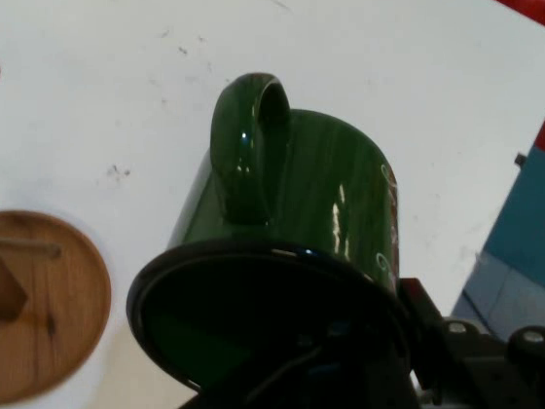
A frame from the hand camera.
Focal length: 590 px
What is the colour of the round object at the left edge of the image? Brown
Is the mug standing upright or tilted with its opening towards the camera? The mug is tilted with its opening towards the camera.
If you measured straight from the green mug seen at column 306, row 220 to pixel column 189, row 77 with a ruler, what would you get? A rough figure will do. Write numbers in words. forty-six centimetres
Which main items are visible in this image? A mug, a round wooden object, and parts of a gripper
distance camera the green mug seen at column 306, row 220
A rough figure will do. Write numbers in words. fifteen centimetres
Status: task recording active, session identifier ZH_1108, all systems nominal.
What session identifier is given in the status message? The session identifier is ZH_1108.
